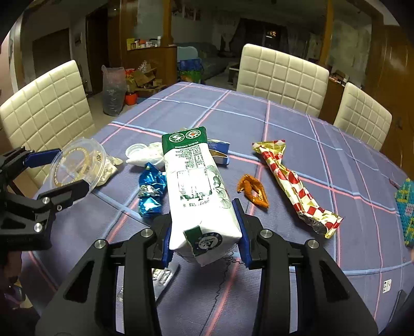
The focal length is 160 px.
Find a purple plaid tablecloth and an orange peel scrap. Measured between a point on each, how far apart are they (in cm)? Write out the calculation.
Purple plaid tablecloth: at (284, 123), depth ~ 39.4 cm
Orange peel scrap: at (254, 192), depth ~ 22.2 cm
Gap in the image plane ~ 21.3 cm
Depth gap = 39.4 - 22.2 = 17.2 cm
Total distance = sqrt(gap in the image plane**2 + depth gap**2) = sqrt(21.3**2 + 17.2**2) = 27.4 cm
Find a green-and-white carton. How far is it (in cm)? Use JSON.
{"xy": [196, 185], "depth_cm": 9.4}
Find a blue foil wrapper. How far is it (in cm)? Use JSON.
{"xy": [151, 192], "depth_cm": 18.3}
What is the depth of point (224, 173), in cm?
24.8
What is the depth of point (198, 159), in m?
0.108
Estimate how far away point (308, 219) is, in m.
0.168
